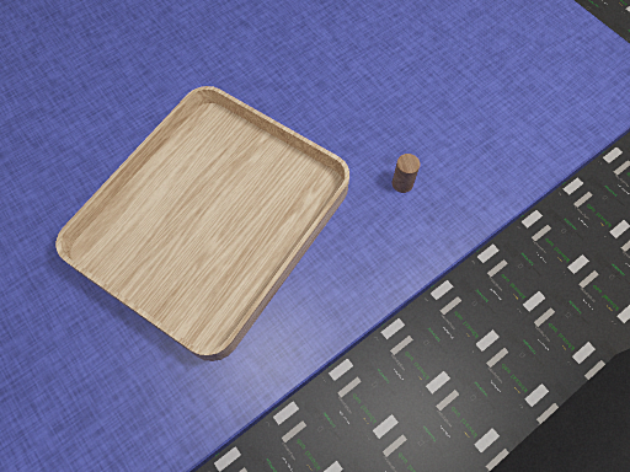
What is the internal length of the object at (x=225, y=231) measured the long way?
0.268m.
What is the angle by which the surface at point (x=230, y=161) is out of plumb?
90 deg.
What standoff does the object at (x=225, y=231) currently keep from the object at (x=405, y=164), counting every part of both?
0.054m.
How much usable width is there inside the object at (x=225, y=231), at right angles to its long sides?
0.226m.
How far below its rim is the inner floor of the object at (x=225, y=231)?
0.028m.
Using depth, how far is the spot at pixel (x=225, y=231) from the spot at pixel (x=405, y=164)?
0.223m.
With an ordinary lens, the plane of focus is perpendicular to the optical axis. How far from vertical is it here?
66 deg.
